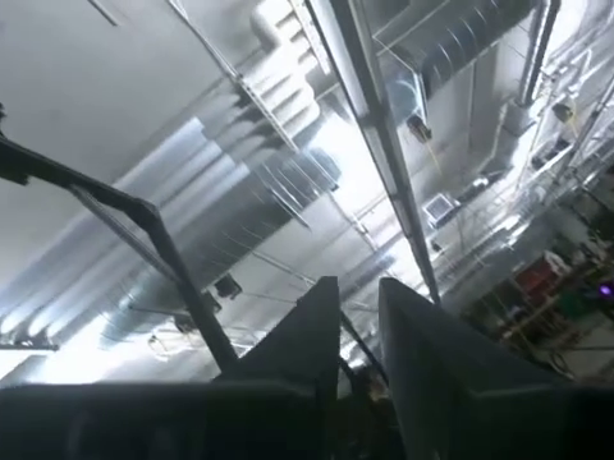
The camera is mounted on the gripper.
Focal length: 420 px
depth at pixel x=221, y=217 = 2.6 metres
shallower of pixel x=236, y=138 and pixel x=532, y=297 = pixel x=236, y=138
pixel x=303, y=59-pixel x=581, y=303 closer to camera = pixel x=303, y=59
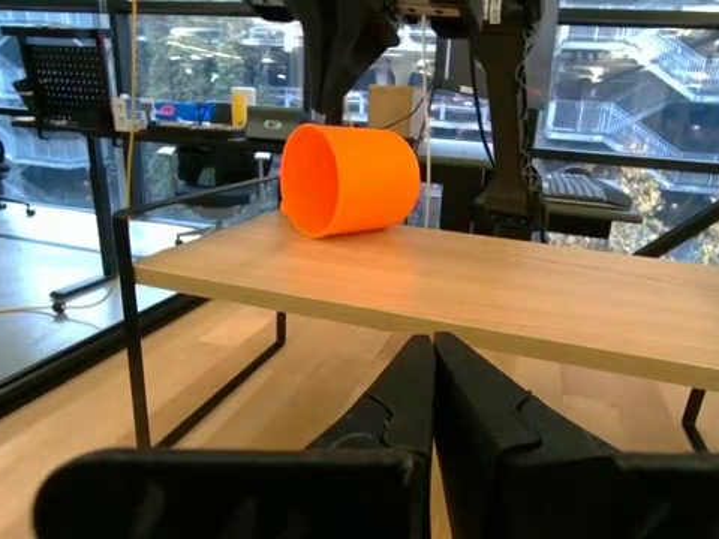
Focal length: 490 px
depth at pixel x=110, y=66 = 2.1 metres
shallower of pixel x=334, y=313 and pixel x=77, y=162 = pixel x=334, y=313
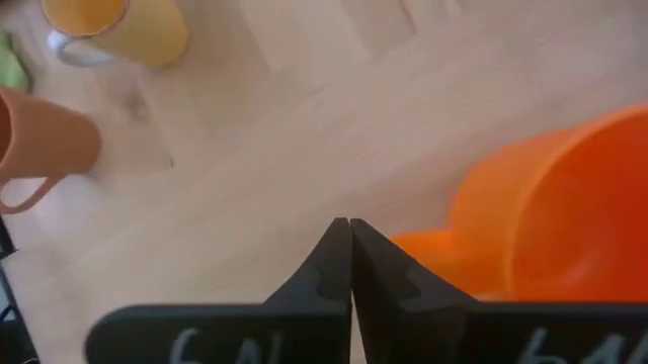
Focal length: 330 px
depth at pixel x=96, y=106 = 0.2 metres
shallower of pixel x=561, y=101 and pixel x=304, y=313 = pixel x=304, y=313
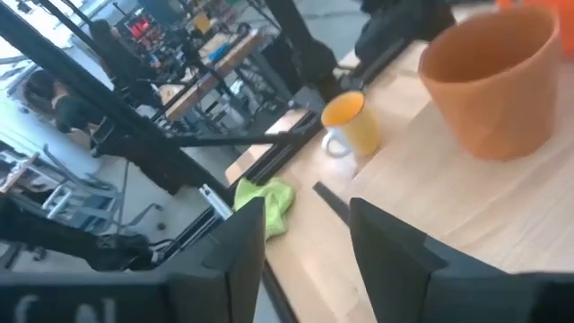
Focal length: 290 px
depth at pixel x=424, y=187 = 0.3 metres
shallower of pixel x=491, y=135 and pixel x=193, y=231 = pixel x=491, y=135
